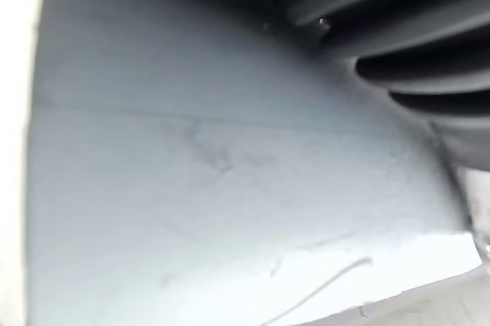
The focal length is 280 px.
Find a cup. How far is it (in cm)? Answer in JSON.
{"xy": [209, 193], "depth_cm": 5.9}
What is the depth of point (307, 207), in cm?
6.8
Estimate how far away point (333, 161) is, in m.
0.072
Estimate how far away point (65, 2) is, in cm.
5.2
